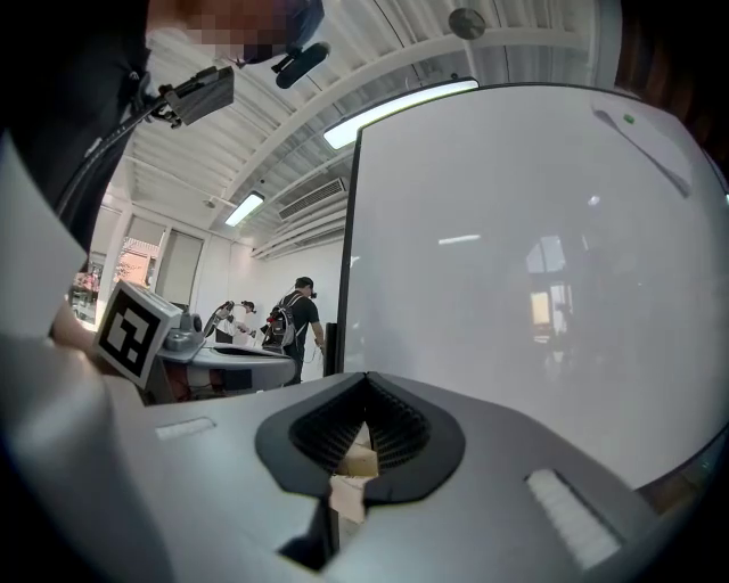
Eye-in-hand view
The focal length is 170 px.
**Question:** From the camera, how far is point (401, 237)? [mm] Answer in JSON.
**Answer:** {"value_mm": 283}

**Question:** Can you tell me which is farther away, point (450, 198) or point (362, 195)? Answer in JSON.
**Answer:** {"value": "point (362, 195)"}

**Question:** Is point (383, 247) less than 400 mm from the camera? Answer in JSON.
**Answer:** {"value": true}

**Question:** What is the Euclidean distance between point (401, 237) and point (362, 195)? [mm] Answer in JSON.
**Answer:** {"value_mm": 146}

